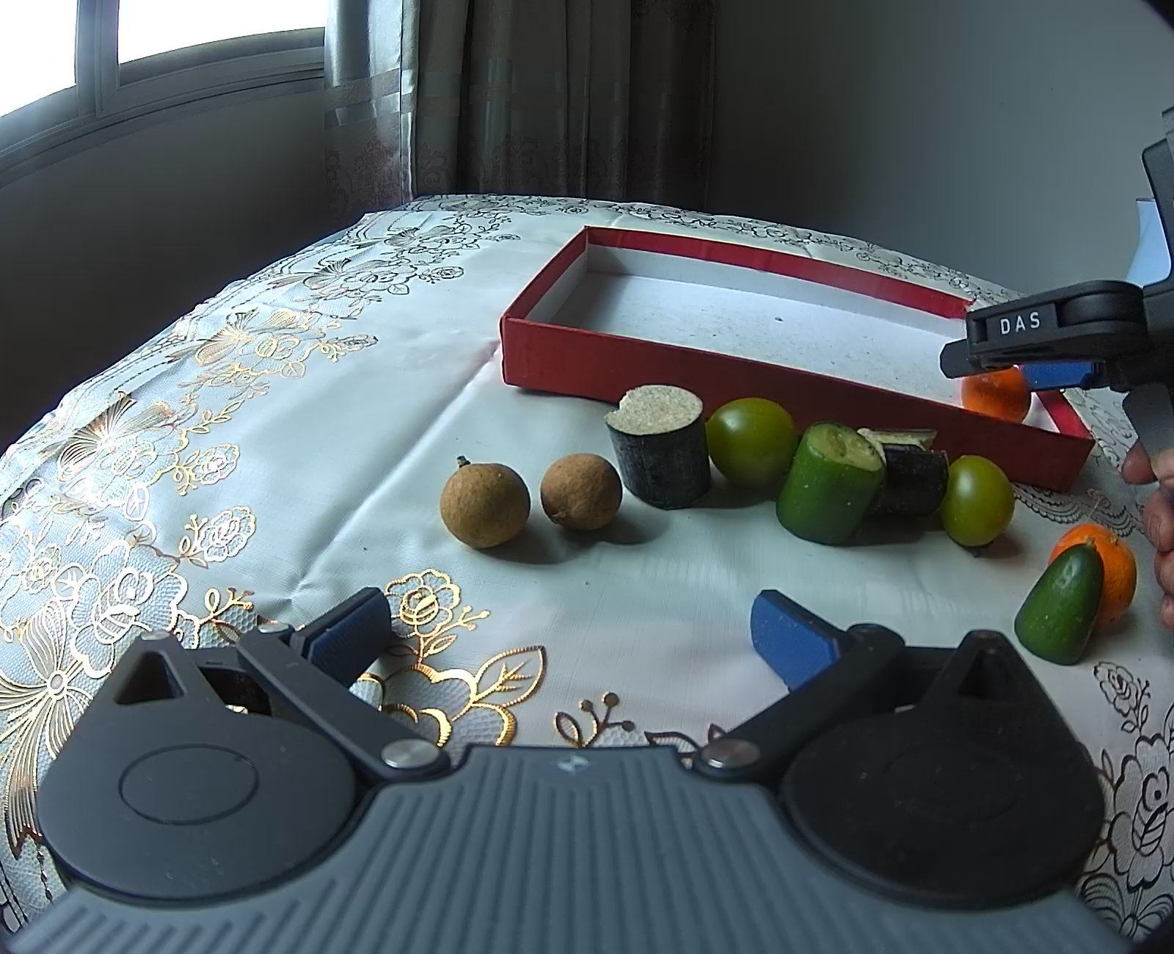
Operator: To move the view from the dark cut cylinder at column 658, row 422 over to the green tomato at column 980, row 494, should the frame pan left or right?
Robot: right
Operator: If a spotlight sweeping sideways lit the green tomato at column 980, row 494 first and then the dark cut cylinder at column 658, row 422, which way was it moving, left or right?
Robot: left
